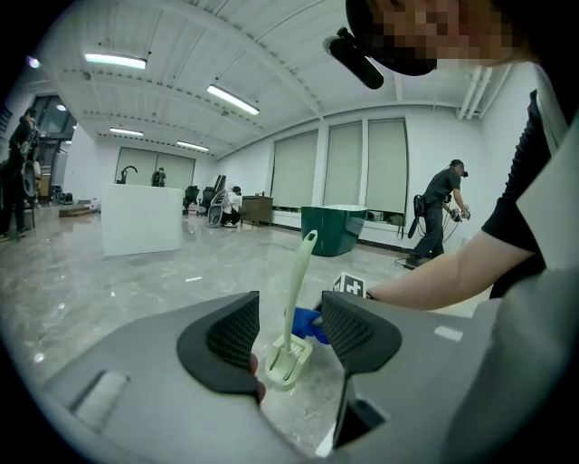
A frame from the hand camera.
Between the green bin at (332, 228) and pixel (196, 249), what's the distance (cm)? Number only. 135.3
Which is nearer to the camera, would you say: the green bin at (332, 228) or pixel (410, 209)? green bin at (332, 228)
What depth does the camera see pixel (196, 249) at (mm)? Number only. 1153
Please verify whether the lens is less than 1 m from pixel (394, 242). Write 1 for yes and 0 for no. 0
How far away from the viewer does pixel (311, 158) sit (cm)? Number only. 307.0
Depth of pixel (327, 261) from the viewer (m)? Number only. 1.295
